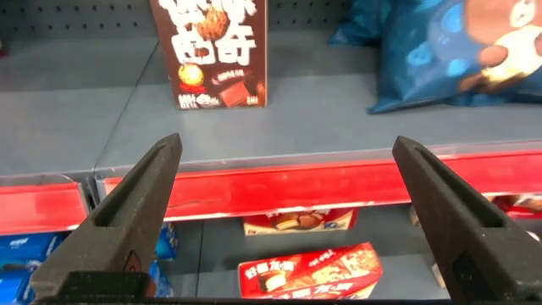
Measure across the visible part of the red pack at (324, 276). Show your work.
Actual size ≈ 24.1 cm
Edges: (241, 290), (381, 267)
Size in the image = √((381 - 241)² + (290 - 267)²) = 142 px
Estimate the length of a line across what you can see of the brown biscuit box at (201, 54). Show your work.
Actual size ≈ 8.7 cm
Edges: (165, 54), (266, 54)
Size in the image = 266 - 165 = 101 px
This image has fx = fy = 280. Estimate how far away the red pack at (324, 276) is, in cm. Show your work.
Distance = focal length · actual size / size in the image = 280 · 24.1 / 142 = 47.5 cm
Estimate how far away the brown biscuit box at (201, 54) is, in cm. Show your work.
Distance = focal length · actual size / size in the image = 280 · 8.7 / 101 = 24.1 cm
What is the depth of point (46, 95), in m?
0.302
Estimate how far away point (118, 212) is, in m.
0.082
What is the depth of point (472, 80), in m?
0.240
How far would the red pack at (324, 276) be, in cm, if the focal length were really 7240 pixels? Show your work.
Distance = focal length · actual size / size in the image = 7240 · 24.1 / 142 = 1228.8 cm
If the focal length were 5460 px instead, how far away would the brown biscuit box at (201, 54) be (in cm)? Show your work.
Distance = focal length · actual size / size in the image = 5460 · 8.7 / 101 = 470.3 cm
